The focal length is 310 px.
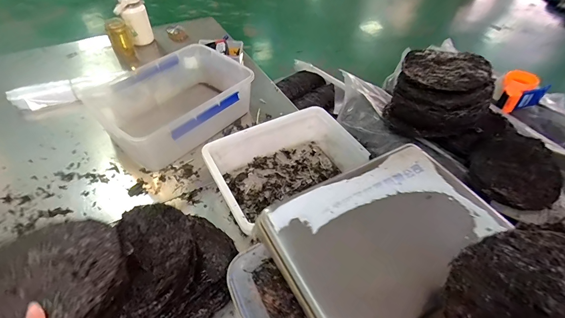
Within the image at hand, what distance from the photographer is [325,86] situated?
1.96m

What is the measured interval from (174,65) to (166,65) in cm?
3.0

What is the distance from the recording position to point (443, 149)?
2.279 ft

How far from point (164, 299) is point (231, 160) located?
0.41m

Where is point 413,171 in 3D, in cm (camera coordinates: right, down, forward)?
(22.2, 2.1, 52.6)

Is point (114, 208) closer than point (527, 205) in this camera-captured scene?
No

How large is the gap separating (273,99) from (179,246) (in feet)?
2.31

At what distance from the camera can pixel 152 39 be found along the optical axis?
131.5 cm

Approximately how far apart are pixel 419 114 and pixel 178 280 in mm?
599

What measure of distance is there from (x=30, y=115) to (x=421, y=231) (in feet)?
3.89

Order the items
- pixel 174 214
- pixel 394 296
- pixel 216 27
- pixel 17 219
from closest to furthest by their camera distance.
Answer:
pixel 394 296 < pixel 174 214 < pixel 17 219 < pixel 216 27

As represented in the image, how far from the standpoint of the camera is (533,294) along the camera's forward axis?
1.052 feet

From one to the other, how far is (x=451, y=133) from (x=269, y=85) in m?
0.64

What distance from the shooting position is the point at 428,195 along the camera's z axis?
0.49 m

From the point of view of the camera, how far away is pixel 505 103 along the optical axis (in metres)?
0.83

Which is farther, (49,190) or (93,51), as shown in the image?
(93,51)

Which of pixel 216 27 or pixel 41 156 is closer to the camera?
pixel 41 156

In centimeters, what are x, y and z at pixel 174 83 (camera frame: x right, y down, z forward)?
(-36.4, -25.5, 104.8)

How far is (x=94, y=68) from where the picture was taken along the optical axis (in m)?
1.19

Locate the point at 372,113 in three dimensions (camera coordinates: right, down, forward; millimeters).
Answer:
(236, -120, 814)

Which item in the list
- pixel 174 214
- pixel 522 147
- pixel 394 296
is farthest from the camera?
pixel 522 147

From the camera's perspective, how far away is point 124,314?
0.48 meters

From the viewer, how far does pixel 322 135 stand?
878 mm
